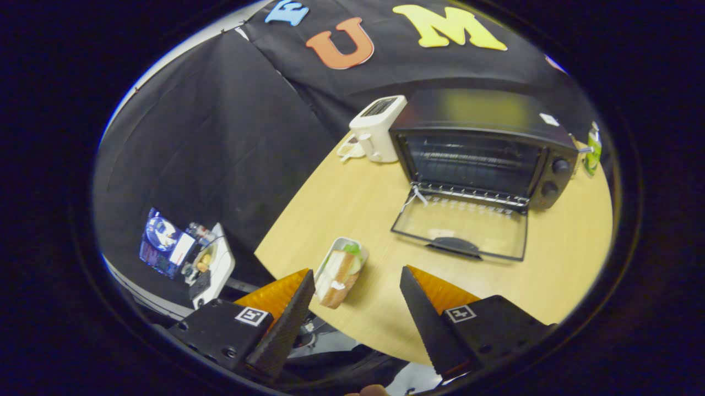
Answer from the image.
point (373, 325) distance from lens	23.4 centimetres
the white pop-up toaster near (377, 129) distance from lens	40.6 centimetres
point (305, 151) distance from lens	96.4 centimetres
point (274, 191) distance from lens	96.9 centimetres
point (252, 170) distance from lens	84.6 centimetres
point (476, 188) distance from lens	30.7 centimetres
